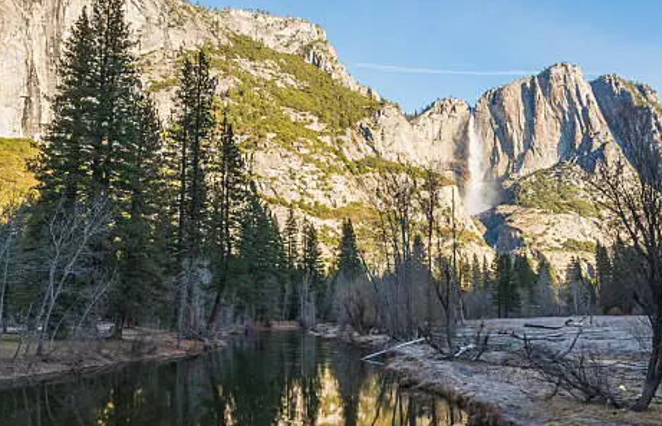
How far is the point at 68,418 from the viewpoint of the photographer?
14.1 m

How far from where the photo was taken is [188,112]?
124 feet

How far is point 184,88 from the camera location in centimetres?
3731

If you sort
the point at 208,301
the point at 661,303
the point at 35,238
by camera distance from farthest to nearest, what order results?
the point at 208,301 → the point at 35,238 → the point at 661,303

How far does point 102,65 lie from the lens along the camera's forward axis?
1268 inches

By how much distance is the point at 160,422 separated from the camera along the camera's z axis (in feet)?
45.3

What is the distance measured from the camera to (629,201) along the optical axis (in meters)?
11.4

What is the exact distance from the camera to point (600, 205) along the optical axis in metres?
12.0

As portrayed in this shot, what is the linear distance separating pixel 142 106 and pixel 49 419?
30.2m

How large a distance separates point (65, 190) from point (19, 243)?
4127mm

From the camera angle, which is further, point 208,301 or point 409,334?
point 208,301

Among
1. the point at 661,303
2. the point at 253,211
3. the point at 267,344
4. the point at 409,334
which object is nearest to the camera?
the point at 661,303

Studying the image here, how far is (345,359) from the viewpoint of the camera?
105ft

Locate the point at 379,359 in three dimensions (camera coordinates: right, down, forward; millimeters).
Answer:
(3149, 9386, 32414)

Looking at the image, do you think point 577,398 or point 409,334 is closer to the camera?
point 577,398

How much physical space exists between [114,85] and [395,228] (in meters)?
21.1

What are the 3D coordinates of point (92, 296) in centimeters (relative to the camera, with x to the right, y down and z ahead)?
(-1175, 412, 2558)

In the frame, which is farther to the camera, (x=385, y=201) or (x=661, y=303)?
(x=385, y=201)

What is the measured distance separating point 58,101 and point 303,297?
49501mm

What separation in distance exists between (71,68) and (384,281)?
96.1 feet

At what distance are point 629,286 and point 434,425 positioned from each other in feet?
20.3

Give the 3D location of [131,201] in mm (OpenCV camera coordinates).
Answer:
(-12252, -704, 31707)

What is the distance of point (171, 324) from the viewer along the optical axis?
142ft
